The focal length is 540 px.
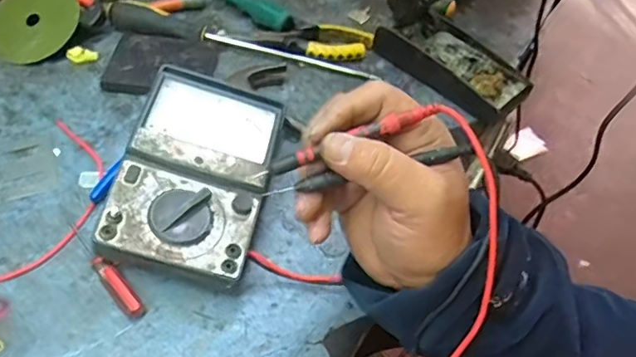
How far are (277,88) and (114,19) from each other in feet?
0.640

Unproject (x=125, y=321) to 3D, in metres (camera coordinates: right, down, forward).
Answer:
(-0.141, 0.105, 0.386)

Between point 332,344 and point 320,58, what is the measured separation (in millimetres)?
315

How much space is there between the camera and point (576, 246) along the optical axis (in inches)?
59.18

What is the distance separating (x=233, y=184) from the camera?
16.35 inches

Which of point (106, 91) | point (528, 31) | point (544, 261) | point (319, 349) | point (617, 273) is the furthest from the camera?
point (617, 273)

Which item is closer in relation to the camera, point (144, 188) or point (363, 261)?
point (363, 261)

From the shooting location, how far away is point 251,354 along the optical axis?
1.257ft

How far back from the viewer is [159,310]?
1.295 ft

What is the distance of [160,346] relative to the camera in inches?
14.87

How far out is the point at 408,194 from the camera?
283mm

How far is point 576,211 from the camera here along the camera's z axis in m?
1.593

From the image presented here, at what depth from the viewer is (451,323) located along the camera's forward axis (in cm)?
31.9

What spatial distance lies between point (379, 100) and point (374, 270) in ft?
0.358

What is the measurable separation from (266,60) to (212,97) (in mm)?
135

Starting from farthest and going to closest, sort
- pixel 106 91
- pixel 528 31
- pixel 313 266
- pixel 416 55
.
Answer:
pixel 528 31 → pixel 416 55 → pixel 106 91 → pixel 313 266

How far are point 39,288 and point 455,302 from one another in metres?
0.298

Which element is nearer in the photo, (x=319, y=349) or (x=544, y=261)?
(x=544, y=261)

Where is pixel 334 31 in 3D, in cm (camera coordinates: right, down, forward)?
(1.8, -16.7, 61.3)

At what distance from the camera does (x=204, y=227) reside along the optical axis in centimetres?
39.4

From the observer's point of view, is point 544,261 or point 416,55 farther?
point 416,55

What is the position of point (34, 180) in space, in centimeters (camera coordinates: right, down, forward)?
(-24.6, 0.2, 45.1)

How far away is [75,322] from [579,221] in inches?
58.52
